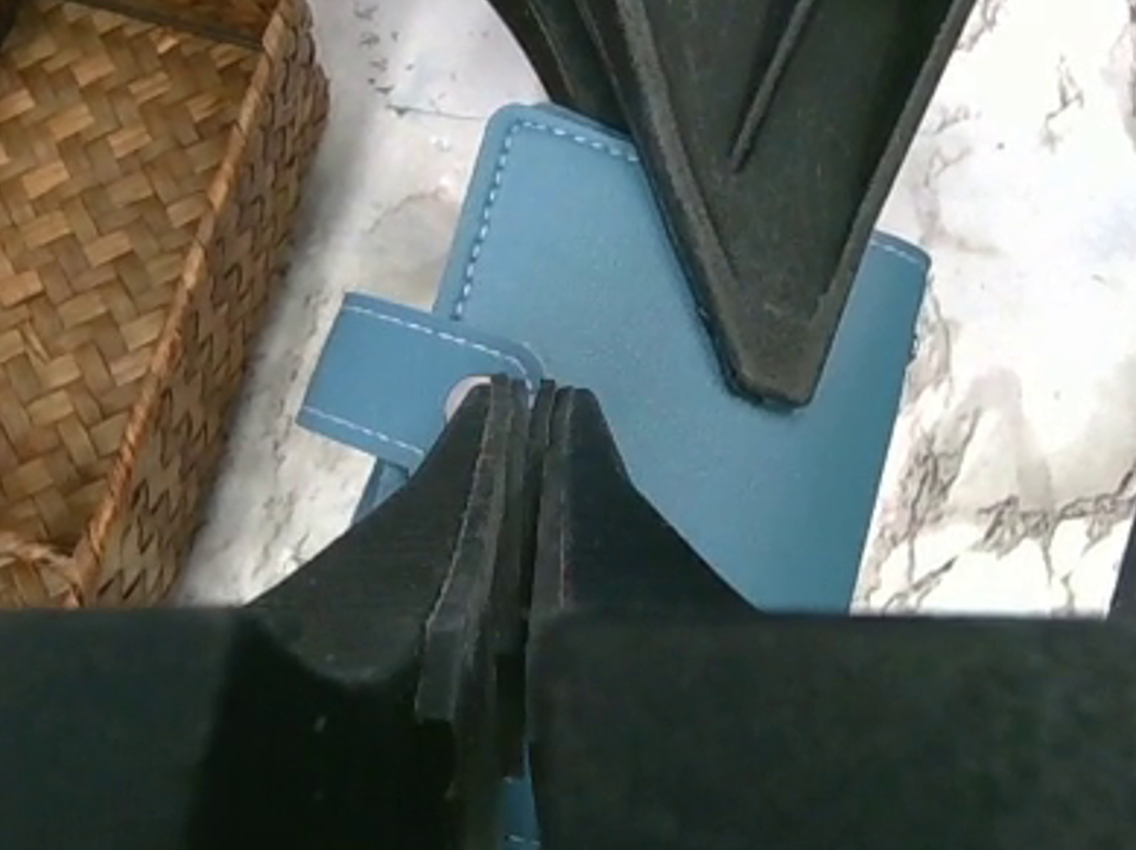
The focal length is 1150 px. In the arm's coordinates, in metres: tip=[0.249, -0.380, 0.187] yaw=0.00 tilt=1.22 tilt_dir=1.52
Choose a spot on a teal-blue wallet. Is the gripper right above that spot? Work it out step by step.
Teal-blue wallet: at (562, 278)
Where the gripper would land: (477, 551)
Offset right in the picture ≈ 0.005 m
Offset up in the picture ≈ 0.023 m
Picture right, in the arm's axes = (cos(yaw), sin(yaw)) = (cos(0.00), sin(0.00)) = (1.000, 0.000)
Picture up, in the arm's axes = (-sin(yaw), cos(yaw)) = (0.000, 1.000)
Move = offset right * picture right + offset up * picture up = 0.005 * (1.000, 0.000) + 0.023 * (0.000, 1.000) = (0.005, 0.023) m
New position = tip + move = (0.249, -0.380) + (0.005, 0.023) = (0.254, -0.357) m
Distance to move = sqrt(0.005^2 + 0.023^2) = 0.024 m
Lined up (within 0.02 m)? 0.024 >= 0.02, so no
